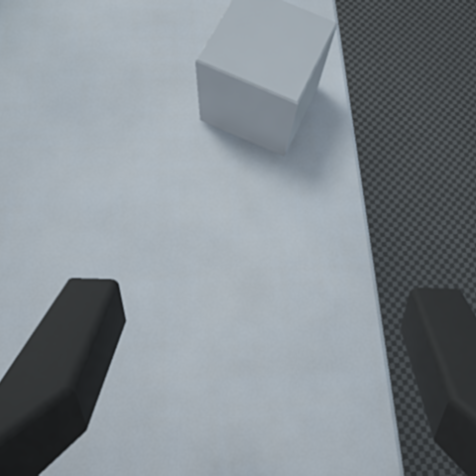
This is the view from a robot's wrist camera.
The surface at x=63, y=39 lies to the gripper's left.
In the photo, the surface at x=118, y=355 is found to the left of the gripper.
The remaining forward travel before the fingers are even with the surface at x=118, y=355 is 0.046 m.
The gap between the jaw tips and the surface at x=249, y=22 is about 0.121 m.
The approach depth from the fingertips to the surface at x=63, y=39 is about 0.151 m.
